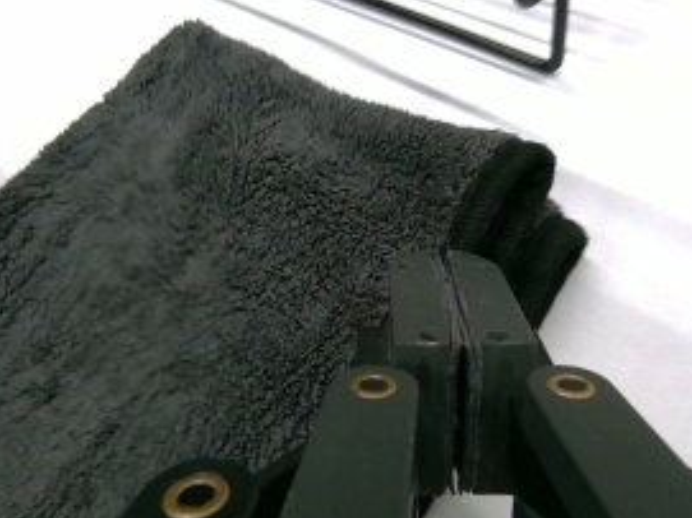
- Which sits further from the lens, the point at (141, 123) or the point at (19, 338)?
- the point at (141, 123)
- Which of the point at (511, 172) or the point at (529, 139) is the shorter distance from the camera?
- the point at (511, 172)
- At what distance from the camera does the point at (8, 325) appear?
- approximately 14.4 cm
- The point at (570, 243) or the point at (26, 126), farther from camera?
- the point at (26, 126)
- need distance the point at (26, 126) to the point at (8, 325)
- approximately 11.8 cm
